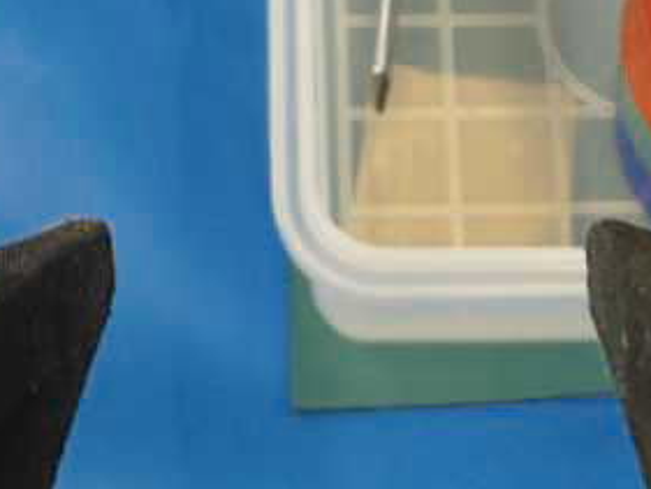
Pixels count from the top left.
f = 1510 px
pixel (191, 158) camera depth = 35 centimeters
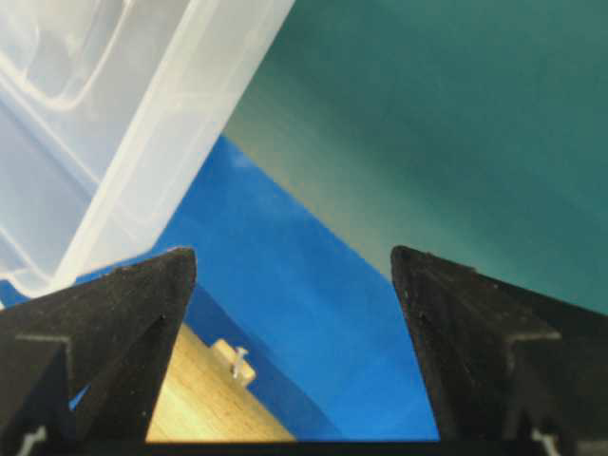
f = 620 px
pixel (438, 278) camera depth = 12 centimeters
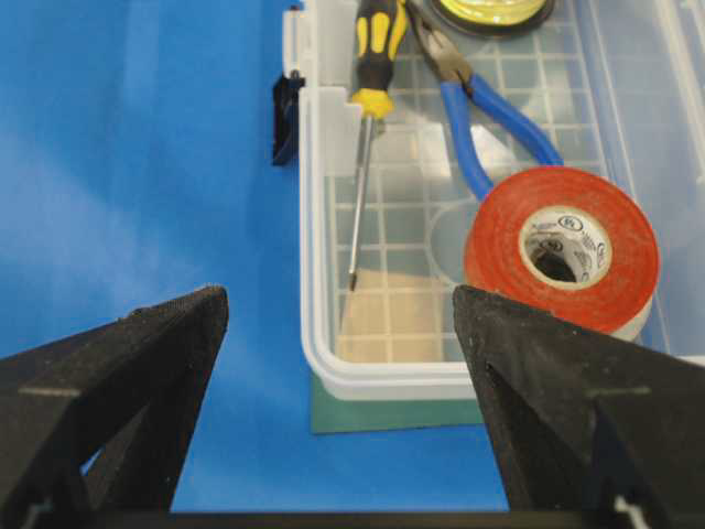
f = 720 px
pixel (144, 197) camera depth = 38 centimeters
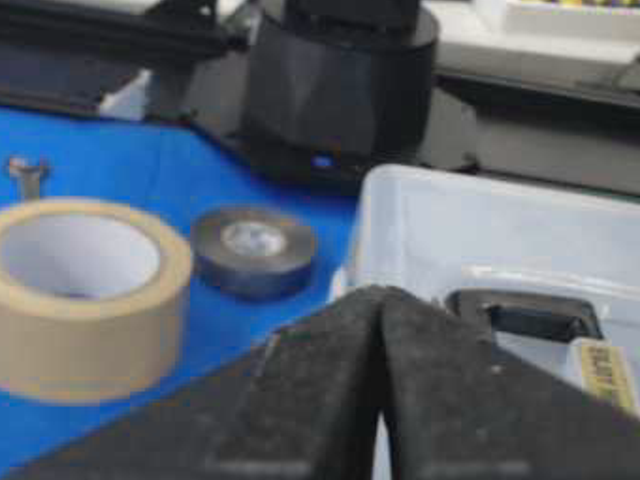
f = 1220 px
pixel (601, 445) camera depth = 9 centimeters
